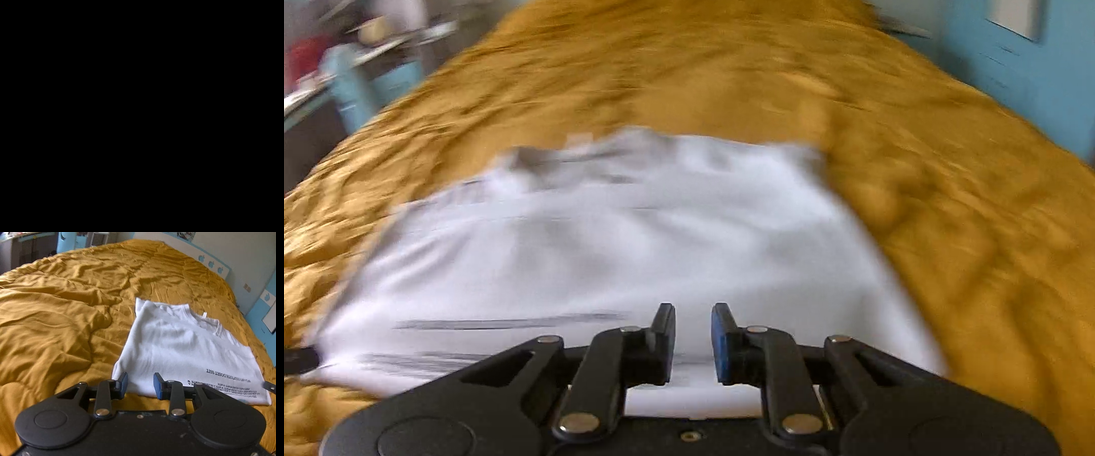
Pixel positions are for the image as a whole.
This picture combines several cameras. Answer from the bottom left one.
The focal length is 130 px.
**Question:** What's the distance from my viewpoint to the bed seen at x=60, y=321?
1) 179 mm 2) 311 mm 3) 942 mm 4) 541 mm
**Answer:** 1)

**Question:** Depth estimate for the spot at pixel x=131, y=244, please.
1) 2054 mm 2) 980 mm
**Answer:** 2)

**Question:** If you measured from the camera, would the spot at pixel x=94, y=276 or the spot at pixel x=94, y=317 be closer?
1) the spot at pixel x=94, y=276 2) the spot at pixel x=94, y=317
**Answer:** 2)

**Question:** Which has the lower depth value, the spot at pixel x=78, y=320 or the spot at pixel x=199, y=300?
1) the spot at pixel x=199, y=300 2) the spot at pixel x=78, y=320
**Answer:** 2)

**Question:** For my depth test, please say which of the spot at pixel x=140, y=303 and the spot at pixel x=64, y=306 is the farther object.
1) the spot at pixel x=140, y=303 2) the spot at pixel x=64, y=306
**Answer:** 1)

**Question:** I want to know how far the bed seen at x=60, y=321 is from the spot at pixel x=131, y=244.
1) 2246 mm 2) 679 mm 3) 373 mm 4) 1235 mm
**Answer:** 4)

